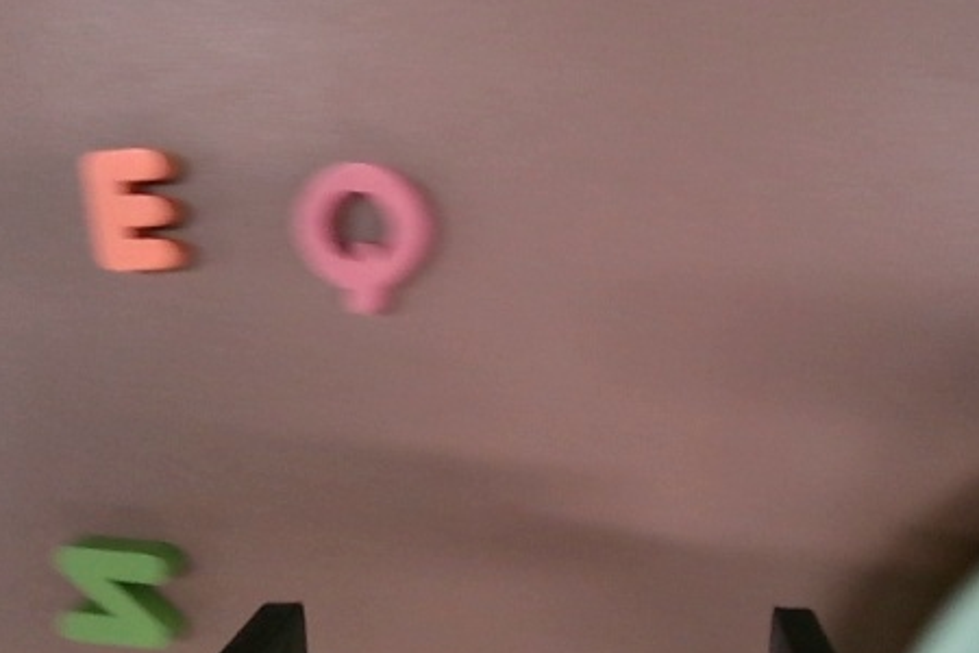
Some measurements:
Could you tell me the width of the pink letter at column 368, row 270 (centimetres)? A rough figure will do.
About 3 centimetres across.
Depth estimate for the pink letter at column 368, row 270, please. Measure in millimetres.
About 219 millimetres.
